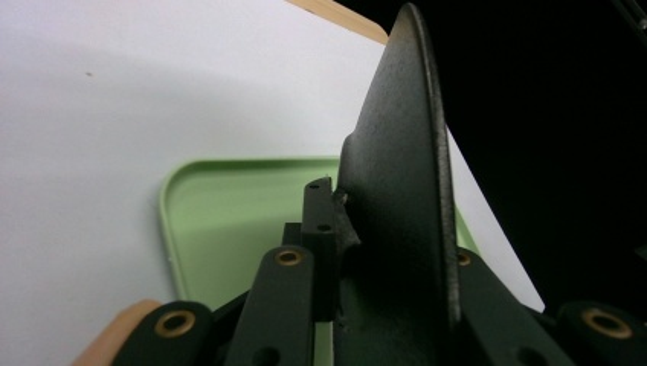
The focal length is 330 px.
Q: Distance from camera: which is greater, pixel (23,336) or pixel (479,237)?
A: pixel (479,237)
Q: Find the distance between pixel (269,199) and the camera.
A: ~25.9 cm
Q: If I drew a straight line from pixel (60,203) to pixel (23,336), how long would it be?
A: ~6.2 cm
